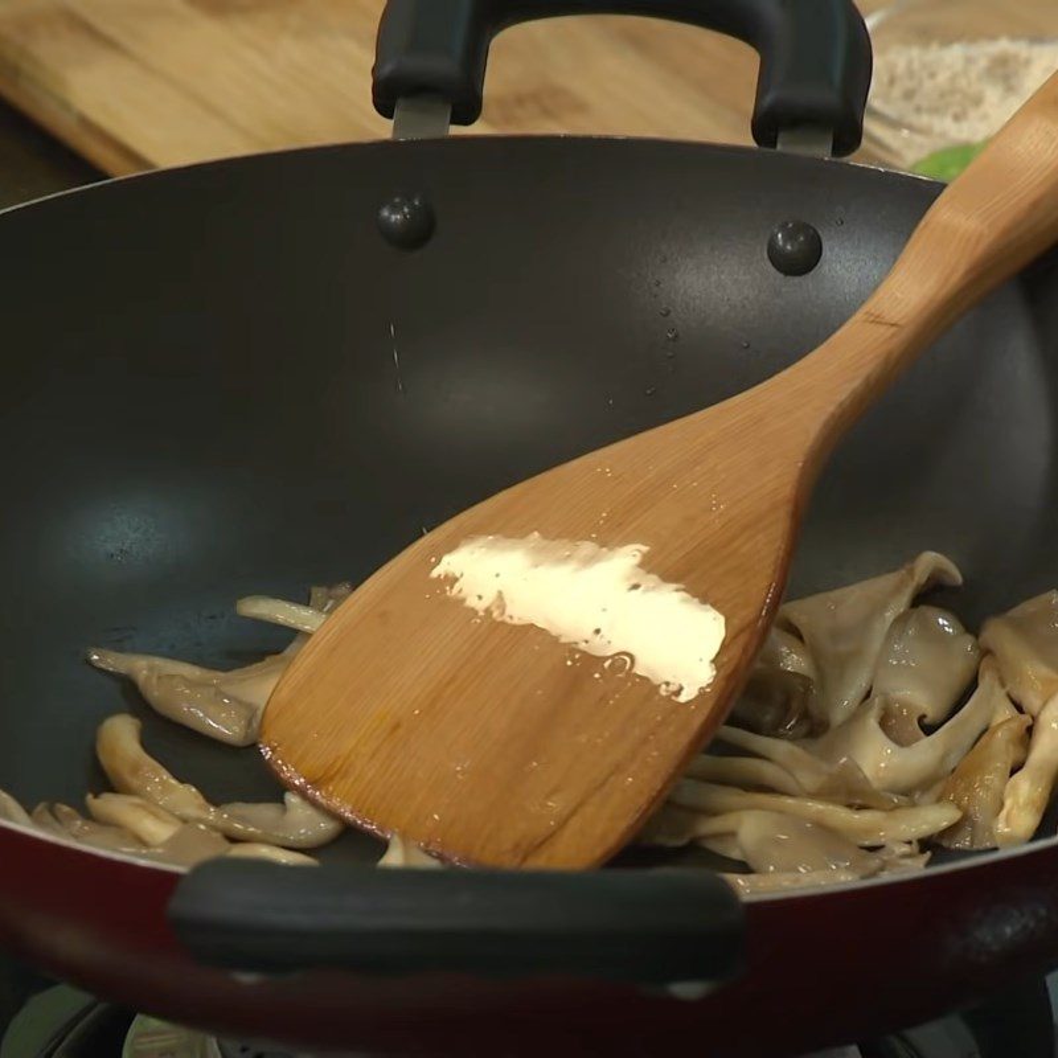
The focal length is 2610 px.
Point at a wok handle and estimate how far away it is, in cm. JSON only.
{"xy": [463, 923], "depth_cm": 40.3}
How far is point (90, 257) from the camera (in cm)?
62.8
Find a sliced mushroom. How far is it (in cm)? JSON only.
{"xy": [815, 811], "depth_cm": 55.2}
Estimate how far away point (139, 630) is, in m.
0.624
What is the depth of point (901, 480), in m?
0.633
